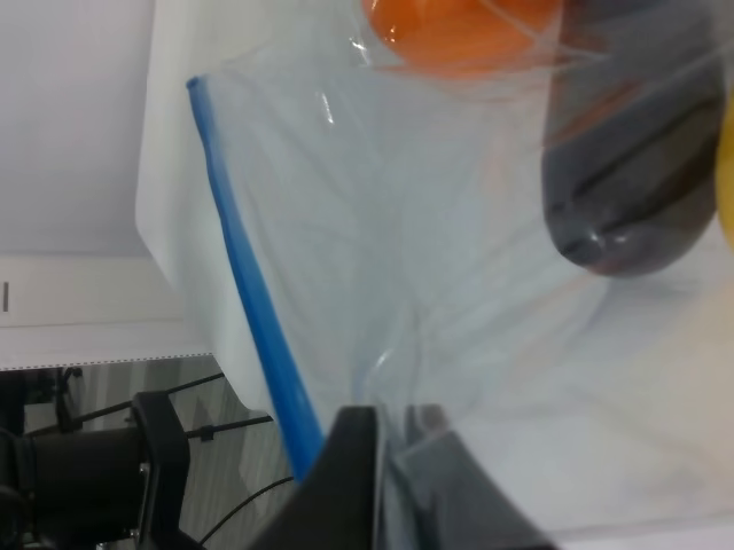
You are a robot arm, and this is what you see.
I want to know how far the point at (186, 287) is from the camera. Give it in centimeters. 72.2 centimetres.
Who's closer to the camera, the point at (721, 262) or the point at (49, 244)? The point at (721, 262).
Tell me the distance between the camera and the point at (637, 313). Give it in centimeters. 26.0 centimetres.
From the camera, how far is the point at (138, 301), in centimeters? 161.4 centimetres.
